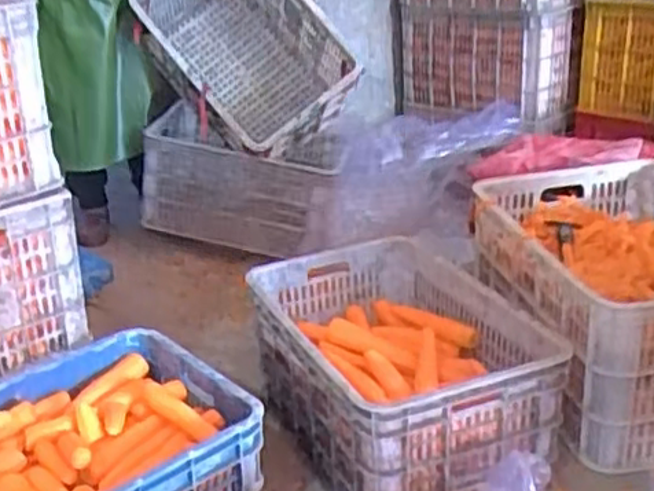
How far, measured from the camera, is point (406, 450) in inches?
46.71

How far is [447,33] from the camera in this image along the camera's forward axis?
247.5 cm

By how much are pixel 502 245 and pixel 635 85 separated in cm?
88.3

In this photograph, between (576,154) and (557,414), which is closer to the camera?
(557,414)

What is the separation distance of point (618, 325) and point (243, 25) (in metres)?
1.52

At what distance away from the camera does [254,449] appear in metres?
1.14

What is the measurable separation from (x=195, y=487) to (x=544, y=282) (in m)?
0.77

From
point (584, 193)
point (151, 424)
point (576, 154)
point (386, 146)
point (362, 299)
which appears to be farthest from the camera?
point (386, 146)

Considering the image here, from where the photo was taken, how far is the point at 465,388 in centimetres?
119.9

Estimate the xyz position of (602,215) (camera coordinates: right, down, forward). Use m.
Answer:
(0.600, -0.063, 1.885)

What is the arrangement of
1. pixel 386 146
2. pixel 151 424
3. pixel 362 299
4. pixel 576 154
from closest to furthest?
pixel 151 424
pixel 362 299
pixel 576 154
pixel 386 146

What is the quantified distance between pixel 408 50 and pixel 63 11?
3.594ft

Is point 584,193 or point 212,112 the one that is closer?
point 584,193

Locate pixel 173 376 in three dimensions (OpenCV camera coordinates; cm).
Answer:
(-24.5, 20.9, 128.5)

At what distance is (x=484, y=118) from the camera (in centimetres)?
243.3

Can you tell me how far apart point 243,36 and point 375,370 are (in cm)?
134.8

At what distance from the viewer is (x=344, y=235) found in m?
2.13

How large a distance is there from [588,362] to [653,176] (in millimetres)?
737

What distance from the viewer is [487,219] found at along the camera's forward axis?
1.68 meters

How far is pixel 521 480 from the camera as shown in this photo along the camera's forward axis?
116.0cm

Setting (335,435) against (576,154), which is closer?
(335,435)

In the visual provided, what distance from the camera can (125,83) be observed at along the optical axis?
2160 mm

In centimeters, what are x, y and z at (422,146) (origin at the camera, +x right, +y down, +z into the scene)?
(25.8, -27.0, 231.9)
